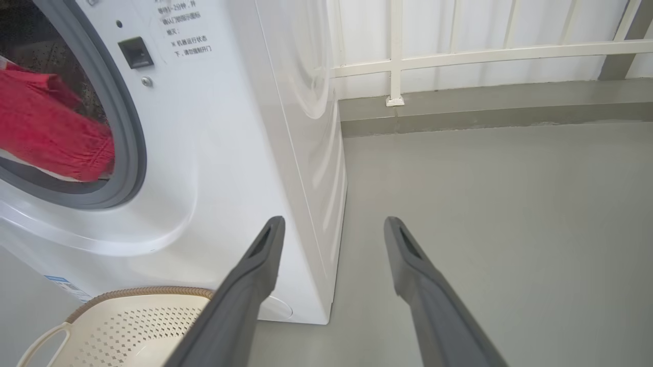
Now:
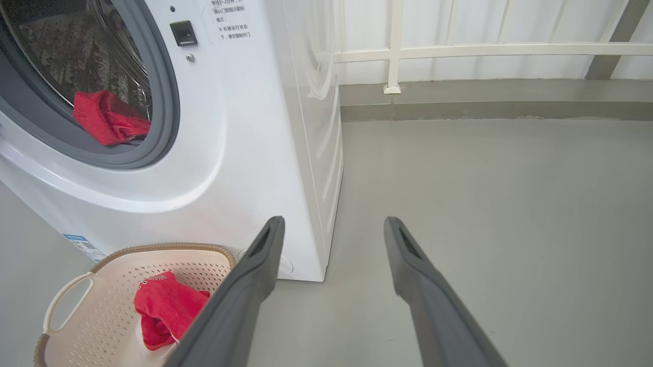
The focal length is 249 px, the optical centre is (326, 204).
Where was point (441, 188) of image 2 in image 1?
[455, 207]
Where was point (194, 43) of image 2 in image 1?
[149, 63]
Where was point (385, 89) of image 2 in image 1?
[388, 102]
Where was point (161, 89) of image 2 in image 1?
[120, 120]
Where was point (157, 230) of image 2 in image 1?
[138, 272]
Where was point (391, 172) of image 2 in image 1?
[398, 189]
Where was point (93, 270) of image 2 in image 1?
[69, 320]
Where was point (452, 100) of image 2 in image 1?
[460, 109]
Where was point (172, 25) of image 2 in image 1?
[121, 44]
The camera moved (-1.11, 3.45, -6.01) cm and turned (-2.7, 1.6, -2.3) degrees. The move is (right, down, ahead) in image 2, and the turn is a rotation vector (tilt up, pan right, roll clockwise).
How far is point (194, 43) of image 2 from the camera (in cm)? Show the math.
Same point in image 1: (149, 63)
Lens distortion: small
With the camera's turn undone = (149, 63) rotated by (2.7, -1.6, 2.3) degrees = (139, 36)
Shift in x = 139 - 194 = -55 px
Pixels from centre = 139 - 326 = -187 px
Depth = (focal length × move right - pixels from centre × move ahead) / shift = (249 × (-1.11) - (-187) × (-6.01)) / (-55) = (-276.39 - 1123.87) / (-55) = -1400.26 / (-55) = 25.5 cm
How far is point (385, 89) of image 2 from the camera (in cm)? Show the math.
Same point in image 1: (388, 102)
Lens distortion: small
With the camera's turn undone = (388, 102) rotated by (2.7, -1.6, 2.3) degrees = (386, 91)
Shift in y = 91 - 89 = 2 px, too small to triangulate
Depth by eye ≈ 114.1 cm
